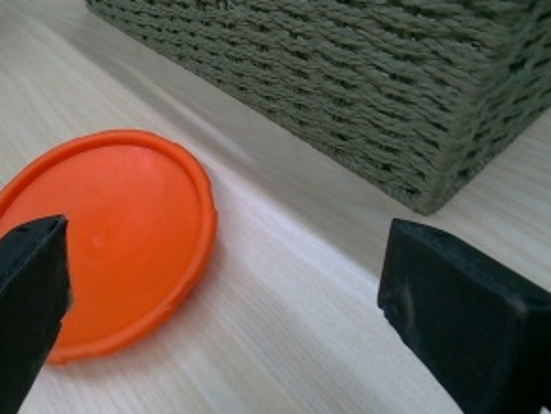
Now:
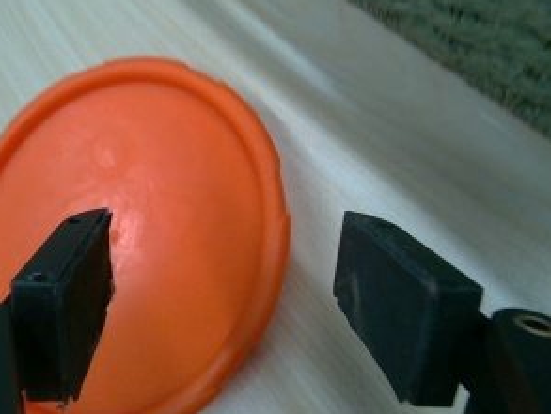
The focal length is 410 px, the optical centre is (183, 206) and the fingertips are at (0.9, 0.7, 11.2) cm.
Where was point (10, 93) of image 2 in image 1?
[20, 158]
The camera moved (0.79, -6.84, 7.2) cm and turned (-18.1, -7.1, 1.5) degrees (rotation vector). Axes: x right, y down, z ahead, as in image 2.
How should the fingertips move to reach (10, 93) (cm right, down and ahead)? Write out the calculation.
Match in image 1: (20, 158)
Lens distortion: small
With the camera's turn undone = (20, 158) rotated by (18.1, 7.1, -1.5) degrees = (62, 26)
Parallax in y = 26 - 93 = -67 px
Pixels from centre = 26 - 206 = -180 px
Depth = (focal length * move down - pixels from centre * move ahead) / parallax = (410 * (-6.84) - (-180) * 7.2) / (-67) = (-2804.4 - (-1296)) / (-67) = -1508.4 / (-67) = 22.5 cm
Right of the camera = (x - centre x) * depth / focal length = (10 - 183) * 22.5 / 410 = -9.5 cm
Down from the camera = (y - centre y) * depth / focal length = (93 - 206) * 22.5 / 410 = -6.2 cm
From the fingertips = (right, down, depth) - fingertips = (-9.5, -6.2, 22.5) - (0.9, 0.7, 11.2) = (-10.4, -6.9, 11.3) cm
If I closed now, would that point be between the fingertips? no
